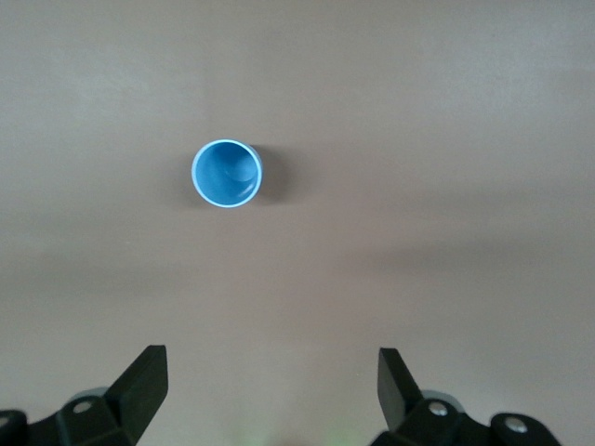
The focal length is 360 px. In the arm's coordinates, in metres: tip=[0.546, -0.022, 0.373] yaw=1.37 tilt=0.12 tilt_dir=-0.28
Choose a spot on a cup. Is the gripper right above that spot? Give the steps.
Cup: at (226, 173)
Spot straight below the gripper: (292, 205)
Gap right in the picture ≈ -0.092 m
Gap up in the picture ≈ 0.048 m
Picture right, in the arm's axes = (cos(yaw), sin(yaw)) = (cos(1.37), sin(1.37)) = (0.199, 0.980)
Picture up, in the arm's axes = (-sin(yaw), cos(yaw)) = (-0.980, 0.199)
Move = gap right * picture right + gap up * picture up = -0.092 * (0.199, 0.980) + 0.048 * (-0.980, 0.199) = (-0.065, -0.081) m
New position = tip + move = (0.546, -0.022) + (-0.065, -0.081) = (0.481, -0.103) m
Length of the move = sqrt((-0.065)^2 + (-0.081)^2) = 0.104 m
Lined up (within 0.02 m)? 0.104 >= 0.02, so no
